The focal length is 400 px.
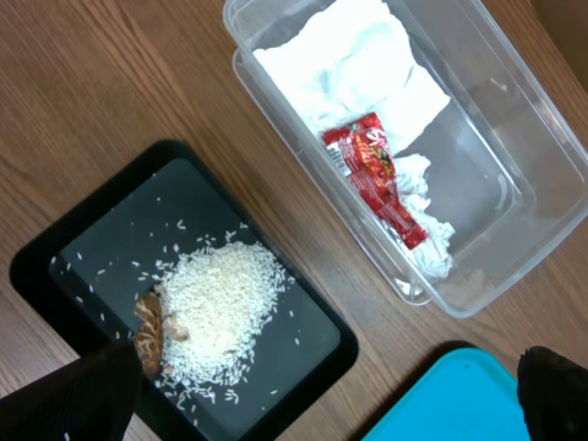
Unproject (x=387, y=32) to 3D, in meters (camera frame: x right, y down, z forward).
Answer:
(0.096, -0.193, 0.400)

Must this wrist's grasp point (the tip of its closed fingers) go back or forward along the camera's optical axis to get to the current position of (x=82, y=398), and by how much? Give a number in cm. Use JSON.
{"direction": "back", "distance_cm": 1.7}

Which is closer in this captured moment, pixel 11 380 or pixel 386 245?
pixel 386 245

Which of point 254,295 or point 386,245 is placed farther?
point 254,295

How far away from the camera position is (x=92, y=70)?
0.398 metres

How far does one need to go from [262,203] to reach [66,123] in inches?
7.78

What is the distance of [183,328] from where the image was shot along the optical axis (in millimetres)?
393

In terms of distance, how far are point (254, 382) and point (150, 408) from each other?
9.8 centimetres

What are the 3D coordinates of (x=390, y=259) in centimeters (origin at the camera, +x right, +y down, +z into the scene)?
(9.9, 4.0, 40.2)

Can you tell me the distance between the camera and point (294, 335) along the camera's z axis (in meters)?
0.401

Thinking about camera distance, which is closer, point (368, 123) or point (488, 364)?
point (368, 123)

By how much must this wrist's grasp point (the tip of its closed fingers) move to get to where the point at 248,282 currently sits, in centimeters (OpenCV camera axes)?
(-5.3, 2.7, 30.5)

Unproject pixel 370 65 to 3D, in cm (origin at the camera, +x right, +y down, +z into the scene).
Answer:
(7.6, -15.3, 38.8)

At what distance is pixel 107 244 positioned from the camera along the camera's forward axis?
1.291 ft

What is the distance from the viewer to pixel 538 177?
383 mm

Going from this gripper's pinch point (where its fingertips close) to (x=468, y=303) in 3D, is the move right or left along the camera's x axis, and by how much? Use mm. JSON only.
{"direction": "right", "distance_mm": 140}

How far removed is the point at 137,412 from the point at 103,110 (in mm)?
285

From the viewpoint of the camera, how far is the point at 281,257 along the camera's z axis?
40.2 cm

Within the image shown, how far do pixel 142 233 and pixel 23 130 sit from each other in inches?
5.64

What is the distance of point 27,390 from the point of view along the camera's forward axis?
0.071 metres

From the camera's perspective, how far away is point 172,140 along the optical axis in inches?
15.77

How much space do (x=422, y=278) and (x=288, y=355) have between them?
0.529 feet

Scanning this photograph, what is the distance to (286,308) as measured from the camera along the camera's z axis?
402mm

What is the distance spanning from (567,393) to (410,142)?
1.167 ft

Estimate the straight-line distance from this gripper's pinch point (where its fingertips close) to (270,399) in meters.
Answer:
0.338
